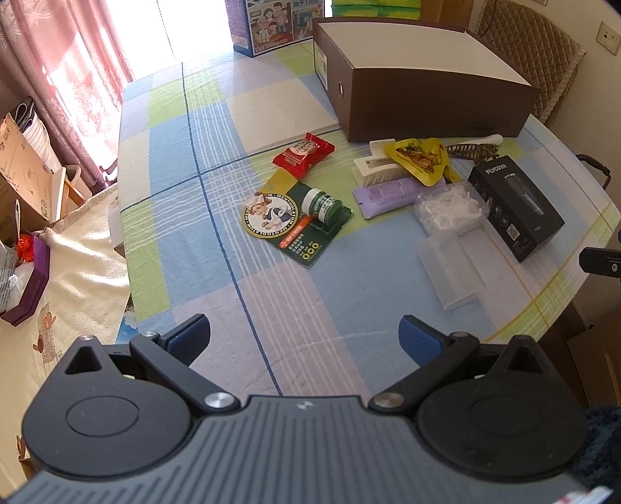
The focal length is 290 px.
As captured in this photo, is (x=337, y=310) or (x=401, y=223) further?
(x=401, y=223)

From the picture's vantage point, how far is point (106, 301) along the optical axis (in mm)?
566

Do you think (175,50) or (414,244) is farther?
(175,50)

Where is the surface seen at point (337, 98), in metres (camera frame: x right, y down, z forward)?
(0.047, -0.219, 0.383)

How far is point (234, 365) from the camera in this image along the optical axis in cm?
24.9

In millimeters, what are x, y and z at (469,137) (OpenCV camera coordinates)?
(272, -181, 395)

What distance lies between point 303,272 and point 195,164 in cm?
22.9

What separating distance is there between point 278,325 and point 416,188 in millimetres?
216

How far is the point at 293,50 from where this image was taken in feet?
1.831

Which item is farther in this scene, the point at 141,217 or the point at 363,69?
the point at 141,217

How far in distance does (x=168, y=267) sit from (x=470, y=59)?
2.228ft

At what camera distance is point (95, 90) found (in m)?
1.036

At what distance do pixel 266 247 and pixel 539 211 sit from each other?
33.5 centimetres

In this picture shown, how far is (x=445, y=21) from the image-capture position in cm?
74.3

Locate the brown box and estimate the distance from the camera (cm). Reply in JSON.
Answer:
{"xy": [427, 104], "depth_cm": 33.3}

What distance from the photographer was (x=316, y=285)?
28.6cm

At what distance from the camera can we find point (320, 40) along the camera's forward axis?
15.24 inches

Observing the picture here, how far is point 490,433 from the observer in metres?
0.042
